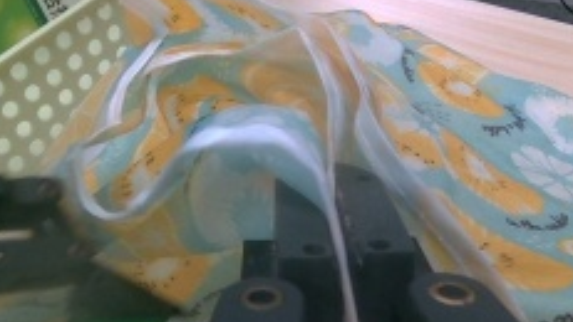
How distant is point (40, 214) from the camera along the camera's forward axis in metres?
0.163

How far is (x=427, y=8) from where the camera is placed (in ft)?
1.342

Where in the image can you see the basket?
(35, 55)

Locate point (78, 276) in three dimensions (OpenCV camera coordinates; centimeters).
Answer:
(-6.4, 3.6, 16.3)

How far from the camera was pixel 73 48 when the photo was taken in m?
0.301

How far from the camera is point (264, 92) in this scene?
0.152m

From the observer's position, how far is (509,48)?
36.5 centimetres

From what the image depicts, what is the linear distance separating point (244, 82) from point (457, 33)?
270 mm

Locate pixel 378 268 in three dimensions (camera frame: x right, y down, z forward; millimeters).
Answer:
(13, 16, 79)

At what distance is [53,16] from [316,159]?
0.381m

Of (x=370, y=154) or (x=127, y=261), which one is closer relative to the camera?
(x=370, y=154)

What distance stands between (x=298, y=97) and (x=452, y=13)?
0.298m

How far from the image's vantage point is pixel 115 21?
315mm

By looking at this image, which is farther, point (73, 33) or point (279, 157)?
point (73, 33)

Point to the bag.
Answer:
(544, 189)

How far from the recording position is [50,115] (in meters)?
0.306

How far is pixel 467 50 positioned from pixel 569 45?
64mm

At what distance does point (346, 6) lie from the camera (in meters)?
0.425

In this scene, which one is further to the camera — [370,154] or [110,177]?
[110,177]
